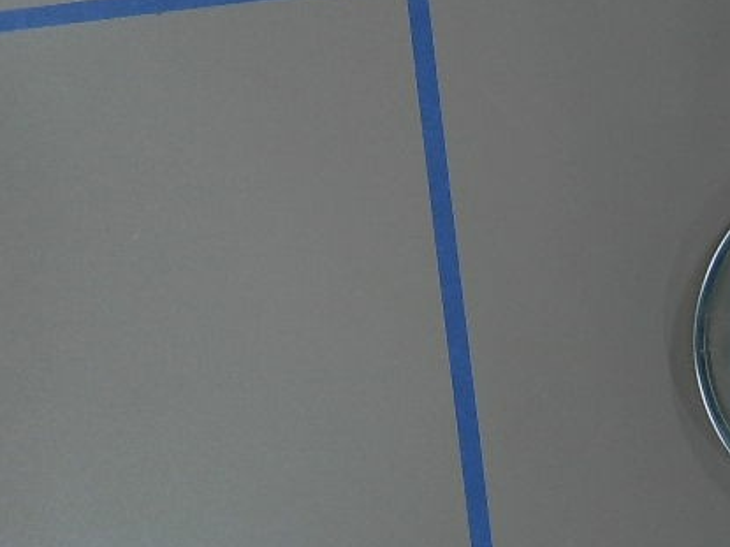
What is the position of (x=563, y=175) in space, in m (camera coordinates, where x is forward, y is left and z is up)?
(0.381, -0.095, 0.047)

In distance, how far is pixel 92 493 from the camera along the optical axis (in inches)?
16.30

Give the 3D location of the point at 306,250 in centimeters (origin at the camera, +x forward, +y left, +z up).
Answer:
(39.5, 2.8, 1.1)

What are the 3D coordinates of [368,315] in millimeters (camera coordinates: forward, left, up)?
(395, -2, -20)

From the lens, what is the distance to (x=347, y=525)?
1.325 feet

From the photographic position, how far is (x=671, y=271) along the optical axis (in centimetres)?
38.0

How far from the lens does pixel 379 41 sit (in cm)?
38.4

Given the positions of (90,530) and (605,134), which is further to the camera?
(90,530)

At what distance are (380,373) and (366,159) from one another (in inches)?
4.07

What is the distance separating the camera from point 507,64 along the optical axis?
0.380 meters

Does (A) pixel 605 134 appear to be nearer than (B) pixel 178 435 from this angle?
Yes

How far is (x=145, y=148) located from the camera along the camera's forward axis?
39.9 cm

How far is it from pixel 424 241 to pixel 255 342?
0.310ft

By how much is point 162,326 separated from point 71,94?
4.74 inches

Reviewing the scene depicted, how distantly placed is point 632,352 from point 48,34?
1.049 ft

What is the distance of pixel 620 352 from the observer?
0.385 meters

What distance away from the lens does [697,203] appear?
1.235ft

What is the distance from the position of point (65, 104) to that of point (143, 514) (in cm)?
20.2

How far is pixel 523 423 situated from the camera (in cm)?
39.2

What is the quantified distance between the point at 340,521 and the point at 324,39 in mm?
232

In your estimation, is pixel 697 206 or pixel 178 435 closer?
pixel 697 206
